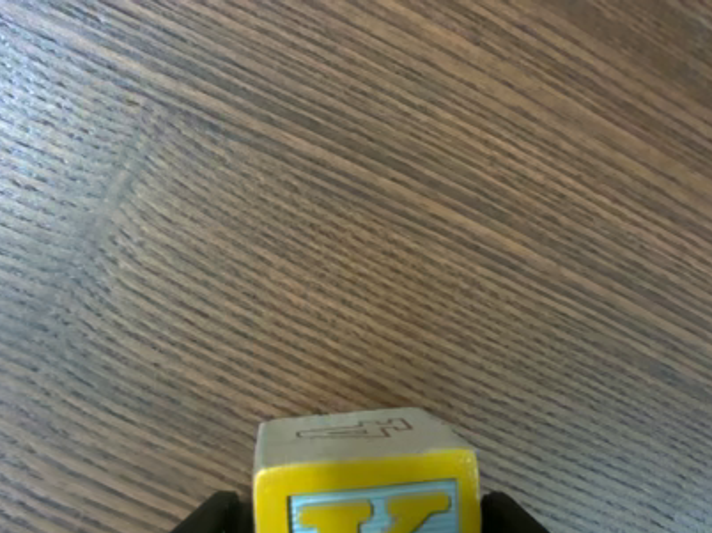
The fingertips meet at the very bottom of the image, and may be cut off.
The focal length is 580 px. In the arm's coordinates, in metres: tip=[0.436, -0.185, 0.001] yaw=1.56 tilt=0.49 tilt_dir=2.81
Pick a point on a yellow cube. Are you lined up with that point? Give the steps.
Yellow cube: at (363, 475)
Going straight down, the gripper lands at: (361, 523)
Error right in the image ≈ -0.003 m
Error up in the image ≈ 0.015 m
Image right, in the arm's axes = (cos(yaw), sin(yaw)) = (cos(1.56), sin(1.56)) = (0.011, 1.000)
Image up, in the arm's axes = (-sin(yaw), cos(yaw)) = (-1.000, 0.011)
Move = error right × image right + error up × image up = -0.003 × (0.011, 1.000) + 0.015 × (-1.000, 0.011) = (-0.015, -0.003) m
New position = tip + move = (0.436, -0.185) + (-0.015, -0.003) = (0.421, -0.188) m
Distance to move = √((-0.015)² + (-0.003)²) = 0.015 m
Lined up (within 0.02 m)? 0.015 < 0.02, so yes
